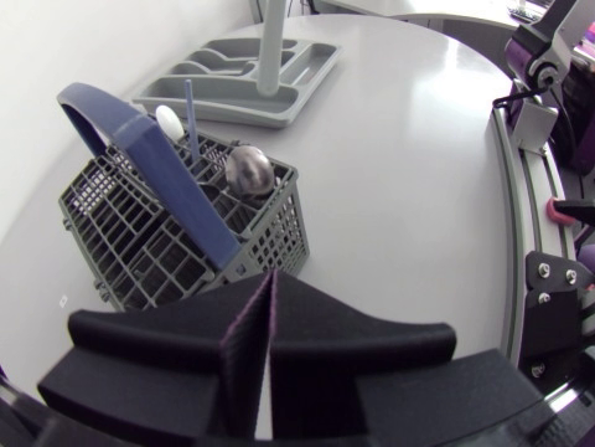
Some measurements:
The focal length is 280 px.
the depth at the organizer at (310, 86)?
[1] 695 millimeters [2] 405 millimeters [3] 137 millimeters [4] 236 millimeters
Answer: 2
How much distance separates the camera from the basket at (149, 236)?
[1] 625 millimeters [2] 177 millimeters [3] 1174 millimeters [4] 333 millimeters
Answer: 2
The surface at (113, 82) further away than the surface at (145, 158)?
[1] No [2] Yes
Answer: 2
